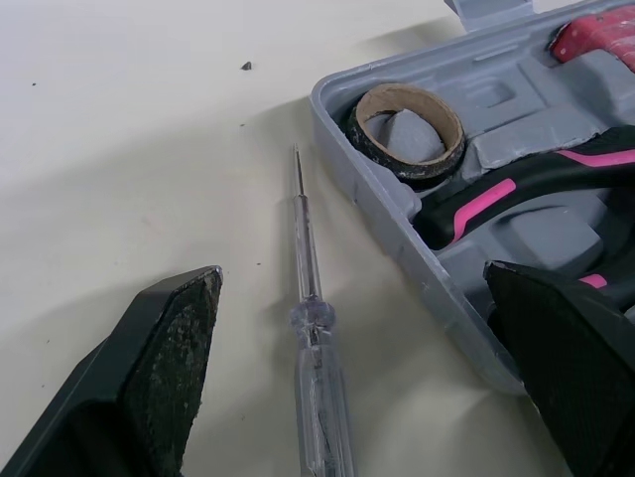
The camera's distance to the point at [203, 195] comes out to 129 mm.
The camera's distance to the point at [177, 349] comes out to 72 mm.
The camera's distance to the point at [97, 258] comes out to 116 mm.
